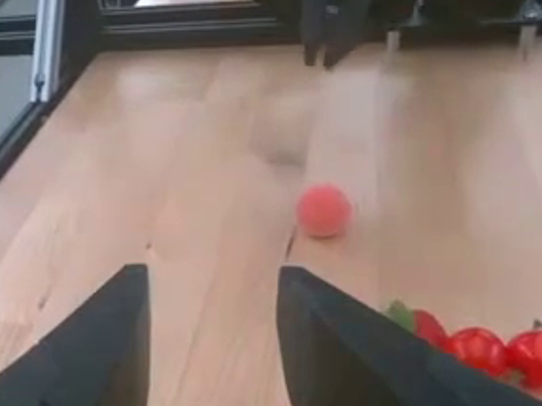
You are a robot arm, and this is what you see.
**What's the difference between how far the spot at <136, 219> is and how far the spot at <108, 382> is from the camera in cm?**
35.1

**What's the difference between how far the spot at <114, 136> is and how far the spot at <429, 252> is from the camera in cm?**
12.8

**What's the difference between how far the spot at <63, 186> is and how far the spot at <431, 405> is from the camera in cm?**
38.9

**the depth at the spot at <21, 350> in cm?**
32.6

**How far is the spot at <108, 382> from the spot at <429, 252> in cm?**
33.2

